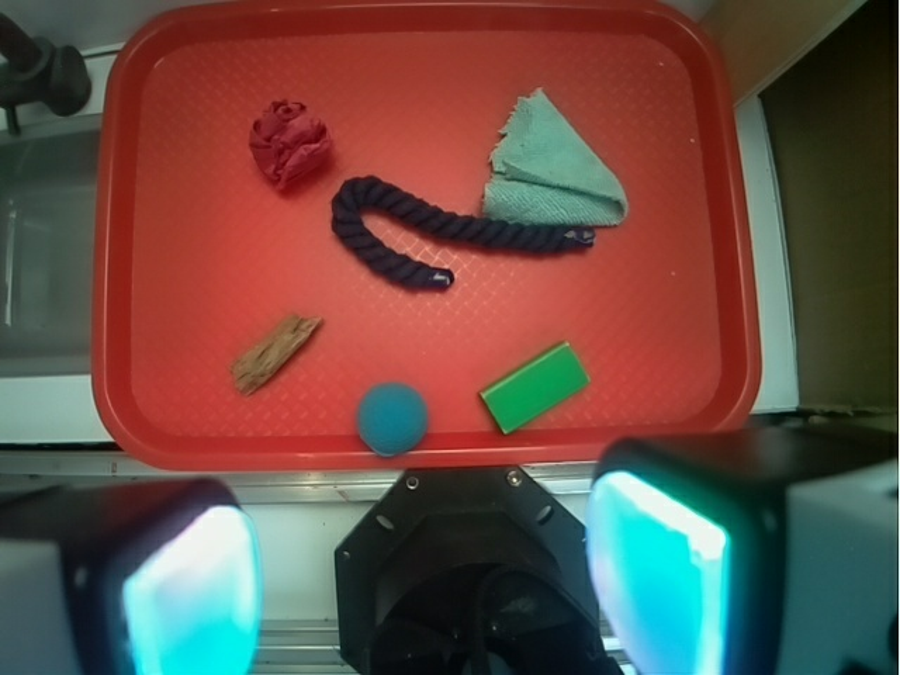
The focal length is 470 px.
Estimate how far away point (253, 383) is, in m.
0.28
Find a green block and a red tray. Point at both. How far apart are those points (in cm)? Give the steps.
Green block: pixel (535, 387), depth ≈ 27.9 cm
Red tray: pixel (170, 169), depth ≈ 29.4 cm
Gap in the image plane ≈ 27.1 cm
Depth gap = 29.4 − 27.9 = 1.5 cm
Total distance = √(gap in the image plane² + depth gap²) = √(27.1² + 1.5²) = 27.1 cm
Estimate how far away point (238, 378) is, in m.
0.28
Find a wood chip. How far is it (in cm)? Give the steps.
Position in the image: (277, 353)
Edge pixels: (235, 387), (304, 318)
Size in the image = √((304 − 235)² + (387 − 318)²) = 98 px
Real size ≈ 6.0 cm
Distance from the camera = focal length × real size ÷ size in the image = 470 × 6.0 ÷ 98 = 28.8 cm
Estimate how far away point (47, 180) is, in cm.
29.4
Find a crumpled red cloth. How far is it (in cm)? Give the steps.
Position in the image: (291, 141)
Edge pixels: (261, 116), (313, 169)
Size in the image = √((313 − 261)² + (169 − 116)²) = 74 px
Real size ≈ 4.0 cm
Distance from the camera = focal length × real size ÷ size in the image = 470 × 4.0 ÷ 74 = 25.4 cm
